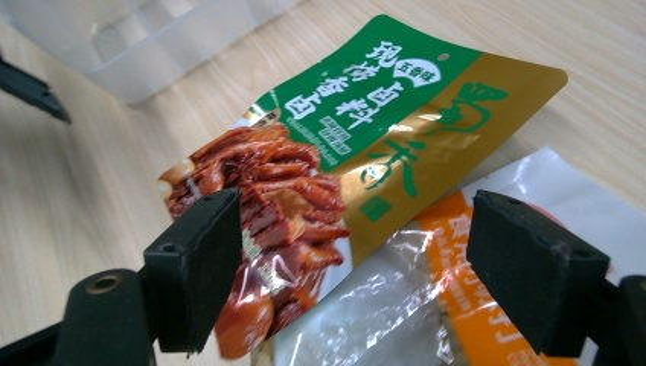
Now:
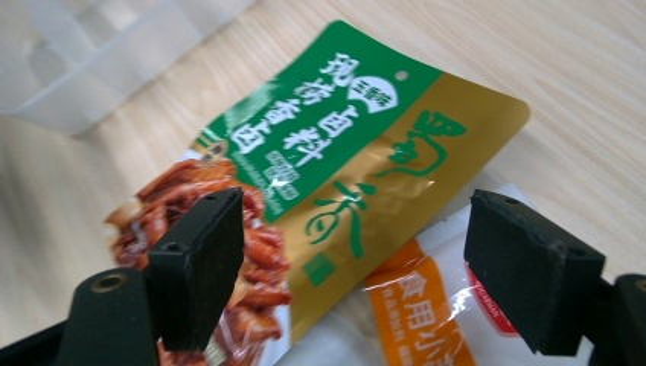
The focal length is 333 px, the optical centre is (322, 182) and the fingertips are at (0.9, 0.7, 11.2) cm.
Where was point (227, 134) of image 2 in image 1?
[280, 104]
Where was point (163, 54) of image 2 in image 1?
[219, 38]
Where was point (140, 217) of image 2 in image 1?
[194, 174]
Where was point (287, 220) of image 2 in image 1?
[342, 170]
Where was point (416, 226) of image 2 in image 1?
[466, 171]
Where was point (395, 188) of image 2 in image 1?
[443, 143]
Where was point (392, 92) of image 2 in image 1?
[435, 70]
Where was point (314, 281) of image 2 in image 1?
[371, 218]
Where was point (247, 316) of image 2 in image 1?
[306, 249]
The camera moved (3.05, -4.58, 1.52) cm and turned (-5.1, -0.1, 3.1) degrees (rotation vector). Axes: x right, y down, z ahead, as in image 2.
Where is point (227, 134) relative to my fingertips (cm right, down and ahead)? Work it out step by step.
Same point in image 1: (280, 104)
Lens distortion: small
With the camera's turn undone = (280, 104) rotated by (5.1, 0.1, -3.1) degrees = (274, 74)
Shift in y = 74 - 134 = -60 px
Pixels from centre = 74 - 182 = -108 px
Depth = (focal length · move down - pixels from centre · move ahead) / shift = (333 · (-4.58) - (-108) · 1.52) / (-60) = (-1525.14 - (-164.16)) / (-60) = -1360.98 / (-60) = 22.7 cm
Right of the camera = (x - centre x) · depth / focal length = (227 - 322) · 22.7 / 333 = -6.5 cm
Down from the camera = (y - centre y) · depth / focal length = (134 - 182) · 22.7 / 333 = -3.3 cm
From the fingertips = (right, down, depth) - fingertips = (-6.5, -3.3, 22.7) - (0.9, 0.7, 11.2) = (-7.4, -4.0, 11.5) cm
Would closing now pinch that exact spot? no
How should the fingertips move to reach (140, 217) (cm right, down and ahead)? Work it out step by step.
Same point in image 1: (194, 174)
Lens distortion: small
With the camera's turn undone = (194, 174) rotated by (5.1, 0.1, -3.1) degrees = (193, 151)
Shift in y = 151 - 217 = -66 px
Pixels from centre = 151 - 182 = -31 px
Depth = (focal length · move down - pixels from centre · move ahead) / shift = (333 · (-4.58) - (-31) · 1.52) / (-66) = (-1525.14 - (-47.12)) / (-66) = -1478.02 / (-66) = 22.4 cm
Right of the camera = (x - centre x) · depth / focal length = (140 - 322) · 22.4 / 333 = -12.2 cm
Down from the camera = (y - centre y) · depth / focal length = (217 - 182) · 22.4 / 333 = 2.4 cm
From the fingertips = (right, down, depth) - fingertips = (-12.2, 2.4, 22.4) - (0.9, 0.7, 11.2) = (-13.1, 1.7, 11.2) cm
Would closing now pinch that exact spot? no
